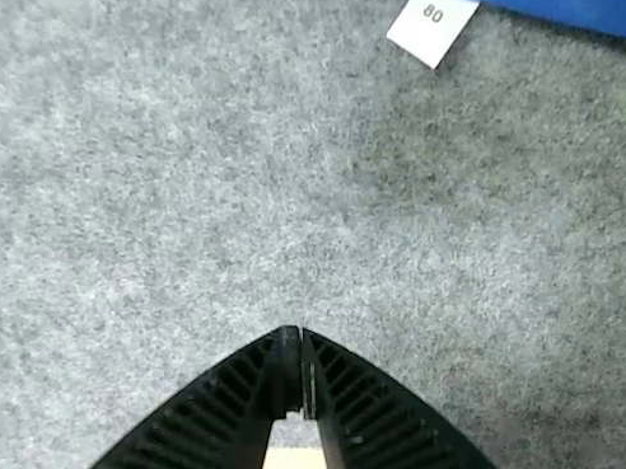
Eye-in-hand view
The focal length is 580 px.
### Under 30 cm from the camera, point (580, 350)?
yes

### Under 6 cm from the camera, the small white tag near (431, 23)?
no

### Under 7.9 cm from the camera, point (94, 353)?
no

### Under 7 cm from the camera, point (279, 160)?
no

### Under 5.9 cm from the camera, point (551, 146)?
no

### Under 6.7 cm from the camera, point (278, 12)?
no

